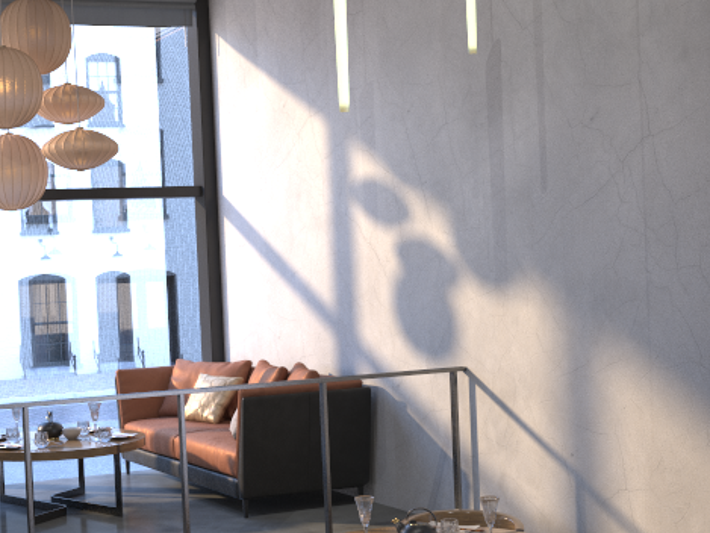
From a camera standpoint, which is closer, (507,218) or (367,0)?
(507,218)

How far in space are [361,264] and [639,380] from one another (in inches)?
95.8

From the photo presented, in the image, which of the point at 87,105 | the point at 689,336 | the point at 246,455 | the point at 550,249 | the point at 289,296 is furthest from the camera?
the point at 289,296

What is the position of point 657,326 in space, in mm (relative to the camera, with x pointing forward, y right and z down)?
(5837, 1260, 255)

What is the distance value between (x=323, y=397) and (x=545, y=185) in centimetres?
148

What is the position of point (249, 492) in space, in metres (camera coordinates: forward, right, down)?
(7.53, -0.60, 1.28)

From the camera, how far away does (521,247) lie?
21.8 ft

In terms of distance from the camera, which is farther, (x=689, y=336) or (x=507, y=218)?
(x=507, y=218)

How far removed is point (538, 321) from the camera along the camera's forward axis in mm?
6547

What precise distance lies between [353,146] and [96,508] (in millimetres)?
2642

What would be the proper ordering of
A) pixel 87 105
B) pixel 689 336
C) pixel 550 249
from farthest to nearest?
pixel 87 105, pixel 550 249, pixel 689 336

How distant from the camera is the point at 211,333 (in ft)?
32.1

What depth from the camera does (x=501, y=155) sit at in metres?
6.75

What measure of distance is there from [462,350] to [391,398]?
80 cm

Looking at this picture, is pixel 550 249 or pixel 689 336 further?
pixel 550 249

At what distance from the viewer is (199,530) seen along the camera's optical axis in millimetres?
7232

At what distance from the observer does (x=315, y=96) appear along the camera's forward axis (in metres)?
8.43

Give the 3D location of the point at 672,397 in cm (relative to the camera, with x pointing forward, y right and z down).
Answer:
(577, 131, 55)

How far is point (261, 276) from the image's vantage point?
9227 millimetres

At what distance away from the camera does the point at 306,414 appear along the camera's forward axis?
25.1ft

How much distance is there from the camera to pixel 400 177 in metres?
7.59

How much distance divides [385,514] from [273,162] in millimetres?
2608

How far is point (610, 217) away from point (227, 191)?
13.6 ft
